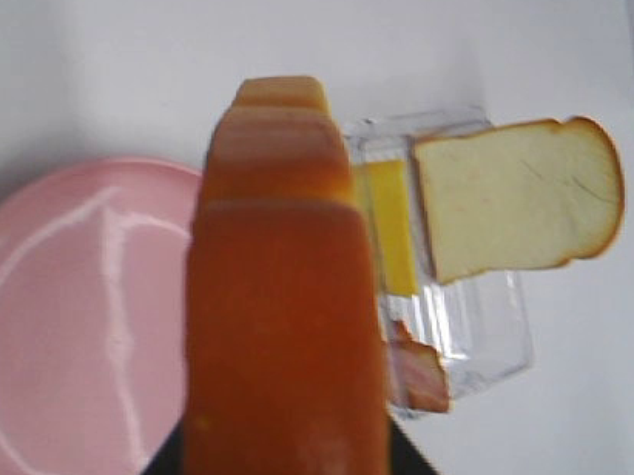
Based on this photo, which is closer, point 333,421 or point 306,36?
point 333,421

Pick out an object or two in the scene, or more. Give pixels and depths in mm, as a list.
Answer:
- round pink plate [51,363]: 388 mm
- table [20,37]: 399 mm

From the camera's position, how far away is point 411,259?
458mm

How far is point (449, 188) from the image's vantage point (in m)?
0.56

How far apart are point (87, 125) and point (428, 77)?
284 millimetres

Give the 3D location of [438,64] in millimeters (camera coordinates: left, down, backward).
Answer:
(-95, -135, -604)

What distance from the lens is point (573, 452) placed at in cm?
68.5

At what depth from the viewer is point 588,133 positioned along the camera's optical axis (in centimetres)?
50.7

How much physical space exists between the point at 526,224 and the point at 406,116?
0.365ft

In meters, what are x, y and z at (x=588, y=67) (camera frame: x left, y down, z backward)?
(-0.254, -0.160, -0.737)

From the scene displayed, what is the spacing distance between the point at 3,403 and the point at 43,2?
0.21m

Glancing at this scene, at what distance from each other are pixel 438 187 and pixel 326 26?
140 millimetres

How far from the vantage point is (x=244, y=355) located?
0.230 feet

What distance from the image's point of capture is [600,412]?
0.72 m

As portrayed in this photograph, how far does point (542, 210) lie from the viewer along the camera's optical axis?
0.53m

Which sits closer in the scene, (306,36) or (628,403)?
(306,36)

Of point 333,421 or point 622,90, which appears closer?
point 333,421

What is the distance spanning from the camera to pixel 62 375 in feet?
1.28
